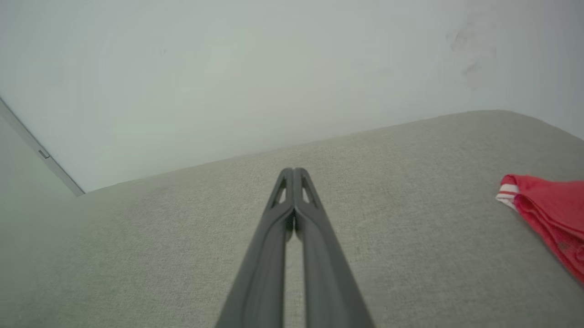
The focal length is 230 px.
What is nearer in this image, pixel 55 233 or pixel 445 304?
pixel 445 304

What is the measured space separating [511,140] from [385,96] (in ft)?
1.08

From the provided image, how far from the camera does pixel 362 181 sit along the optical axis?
30.2 cm

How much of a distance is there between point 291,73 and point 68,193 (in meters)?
1.00

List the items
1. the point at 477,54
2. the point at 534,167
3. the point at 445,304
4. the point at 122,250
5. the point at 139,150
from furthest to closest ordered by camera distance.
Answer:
the point at 139,150, the point at 477,54, the point at 122,250, the point at 534,167, the point at 445,304

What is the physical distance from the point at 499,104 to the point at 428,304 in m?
0.66

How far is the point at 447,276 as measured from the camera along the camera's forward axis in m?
0.18

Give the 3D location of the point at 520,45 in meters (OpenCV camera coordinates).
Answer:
(0.547, -0.275, 0.498)

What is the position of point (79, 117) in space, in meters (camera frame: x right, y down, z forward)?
(-0.699, -0.143, 0.712)

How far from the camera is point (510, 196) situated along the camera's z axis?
21.8cm

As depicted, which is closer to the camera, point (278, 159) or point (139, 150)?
point (278, 159)

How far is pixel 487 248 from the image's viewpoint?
0.19m

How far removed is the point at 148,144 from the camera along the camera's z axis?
739 millimetres

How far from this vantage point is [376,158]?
0.34 m

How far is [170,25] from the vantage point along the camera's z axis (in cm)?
54.8

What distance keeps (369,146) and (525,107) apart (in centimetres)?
53.8

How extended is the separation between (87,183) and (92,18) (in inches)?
25.09

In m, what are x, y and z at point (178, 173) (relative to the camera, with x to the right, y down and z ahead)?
(-0.261, 0.030, 0.515)

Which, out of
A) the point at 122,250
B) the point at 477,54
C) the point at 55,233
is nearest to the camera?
the point at 122,250

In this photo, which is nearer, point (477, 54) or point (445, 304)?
point (445, 304)

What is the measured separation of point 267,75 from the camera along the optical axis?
1.935 feet

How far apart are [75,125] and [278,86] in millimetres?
711

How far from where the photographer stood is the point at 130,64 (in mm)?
607
